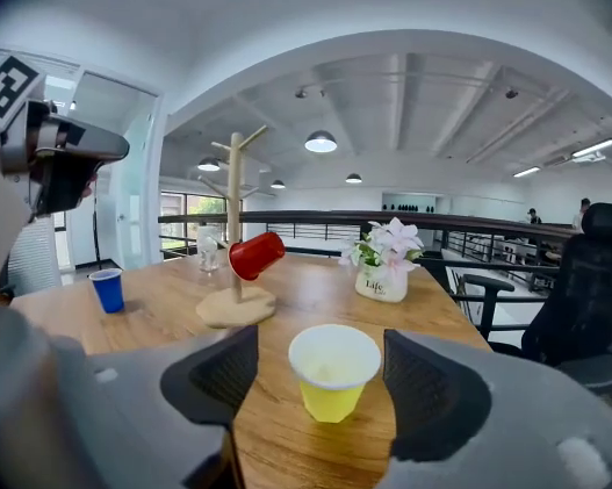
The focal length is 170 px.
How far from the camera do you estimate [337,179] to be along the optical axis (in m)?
6.472

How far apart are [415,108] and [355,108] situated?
140.9 cm

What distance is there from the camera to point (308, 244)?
7.511m

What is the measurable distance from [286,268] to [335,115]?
170.69 inches

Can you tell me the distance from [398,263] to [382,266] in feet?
0.100

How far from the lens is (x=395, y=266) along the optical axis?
0.290 metres

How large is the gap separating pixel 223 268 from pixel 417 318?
591 mm

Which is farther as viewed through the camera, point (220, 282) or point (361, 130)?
point (361, 130)

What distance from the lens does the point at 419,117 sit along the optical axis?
327.1 cm

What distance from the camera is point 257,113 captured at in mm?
3203

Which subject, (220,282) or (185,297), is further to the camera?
(220,282)

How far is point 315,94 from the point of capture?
9.444 feet

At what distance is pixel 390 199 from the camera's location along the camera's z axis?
6878 mm

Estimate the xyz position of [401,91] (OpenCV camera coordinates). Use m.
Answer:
(1.762, -2.950, 2.397)

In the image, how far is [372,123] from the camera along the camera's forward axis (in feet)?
12.947

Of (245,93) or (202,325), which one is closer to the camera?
(202,325)

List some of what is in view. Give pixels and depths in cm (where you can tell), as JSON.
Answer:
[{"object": "flowerpot", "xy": [382, 283], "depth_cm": 35.6}, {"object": "mug tree", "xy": [236, 205], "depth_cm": 30.6}, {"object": "upright yellow cup", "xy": [332, 378]}]

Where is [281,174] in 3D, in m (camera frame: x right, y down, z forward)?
(-1.068, -2.978, 7.180)
